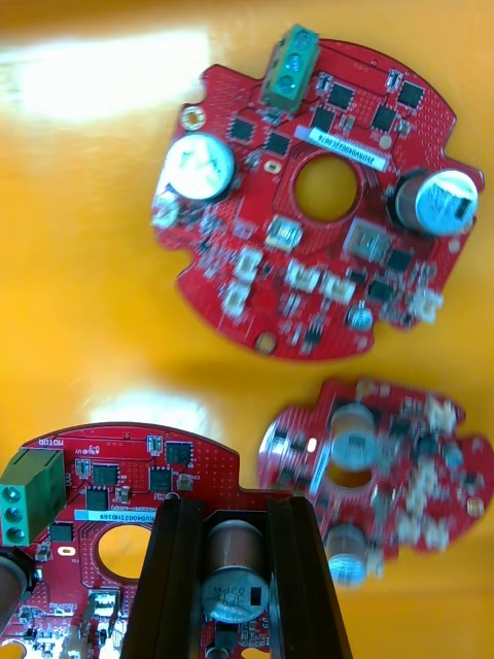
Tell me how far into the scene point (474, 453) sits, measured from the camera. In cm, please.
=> 14.8 centimeters or so.
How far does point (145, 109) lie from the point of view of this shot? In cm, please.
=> 11.5 centimeters or so.
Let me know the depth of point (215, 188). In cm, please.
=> About 10.0 centimeters from the camera.
